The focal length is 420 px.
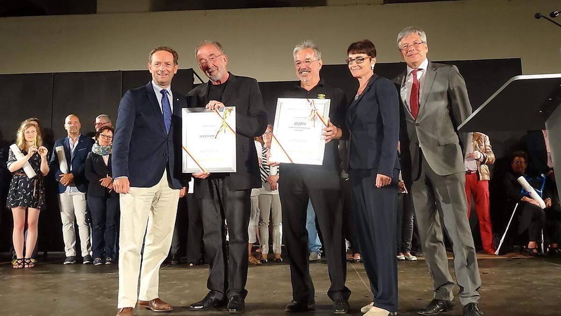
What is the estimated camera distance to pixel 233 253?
2.55 m

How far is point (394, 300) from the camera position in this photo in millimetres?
2242

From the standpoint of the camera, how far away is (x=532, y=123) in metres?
1.59

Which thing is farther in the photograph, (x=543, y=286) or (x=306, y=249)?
(x=543, y=286)

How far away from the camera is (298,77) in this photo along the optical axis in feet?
8.69

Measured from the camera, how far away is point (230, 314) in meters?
2.45

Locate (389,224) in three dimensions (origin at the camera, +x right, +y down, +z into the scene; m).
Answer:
(0.59, 0.36, 2.29)

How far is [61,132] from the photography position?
6.14m

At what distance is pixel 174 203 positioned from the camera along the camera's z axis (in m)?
2.66

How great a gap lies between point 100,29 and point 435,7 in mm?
5854

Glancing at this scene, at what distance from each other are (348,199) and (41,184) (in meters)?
3.83

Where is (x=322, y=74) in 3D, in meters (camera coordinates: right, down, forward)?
(0.69, -1.36, 6.85)

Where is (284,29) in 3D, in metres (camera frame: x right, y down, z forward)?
(0.06, -2.26, 7.39)

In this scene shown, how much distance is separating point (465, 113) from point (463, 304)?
1.09 meters

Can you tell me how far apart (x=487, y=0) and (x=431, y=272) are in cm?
625

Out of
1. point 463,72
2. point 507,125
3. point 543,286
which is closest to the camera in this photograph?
point 507,125

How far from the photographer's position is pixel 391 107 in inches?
90.4

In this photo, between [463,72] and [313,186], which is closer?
[313,186]

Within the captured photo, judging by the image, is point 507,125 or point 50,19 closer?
point 507,125

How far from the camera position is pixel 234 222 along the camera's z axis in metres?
2.56

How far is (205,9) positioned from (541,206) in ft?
20.0

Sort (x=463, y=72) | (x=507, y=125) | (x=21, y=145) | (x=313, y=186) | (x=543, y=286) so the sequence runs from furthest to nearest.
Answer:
(x=463, y=72) > (x=21, y=145) > (x=543, y=286) > (x=313, y=186) > (x=507, y=125)

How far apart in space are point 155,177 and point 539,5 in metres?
7.36
